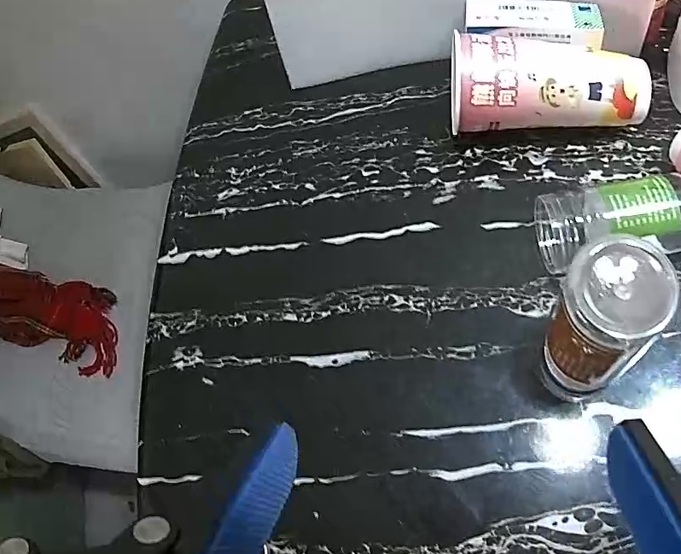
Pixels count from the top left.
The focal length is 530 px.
shallower of point <125, 19> and point <252, 36>: point <252, 36>
direct distance point <165, 32>–point <113, 137>: 284 mm
point <474, 516> camera depth: 309 mm
point <165, 32> distance from viewpoint: 699 mm
Distance (point <78, 201>, point <412, 288>): 783 mm
3D dist point <252, 36> to point <125, 19>: 261 mm
which farther point <78, 201> vs point <412, 288>: point <78, 201>
